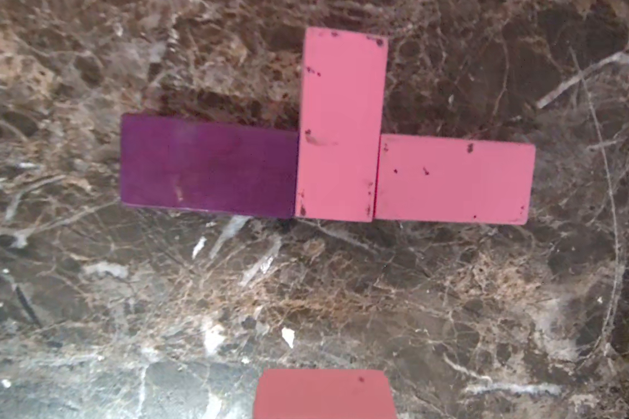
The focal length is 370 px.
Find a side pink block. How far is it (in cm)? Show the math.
Location: (345, 59)
Edge pixels: (300, 121), (379, 128)
Size in pixels = sqrt((379 - 300)^2 + (128 - 121)^2) = 79 px
Actual size: about 2.9 cm
Depth = focal length * actual size / size in pixels = 370 * 2.9 / 79 = 13.6 cm
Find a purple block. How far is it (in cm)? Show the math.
Location: (193, 165)
Edge pixels: (121, 158), (295, 173)
Size in pixels = sqrt((295 - 121)^2 + (173 - 158)^2) = 175 px
Actual size: about 5.9 cm
Depth = focal length * actual size / size in pixels = 370 * 5.9 / 175 = 12.5 cm
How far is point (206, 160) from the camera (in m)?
0.129
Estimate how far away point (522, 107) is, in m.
0.154
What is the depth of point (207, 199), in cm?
13.1
